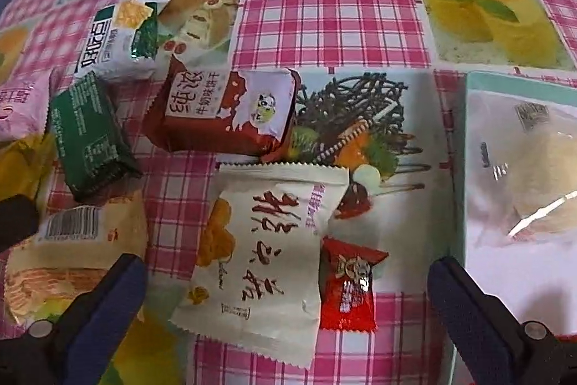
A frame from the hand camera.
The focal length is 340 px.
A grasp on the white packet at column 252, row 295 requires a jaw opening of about 5.4 centimeters.
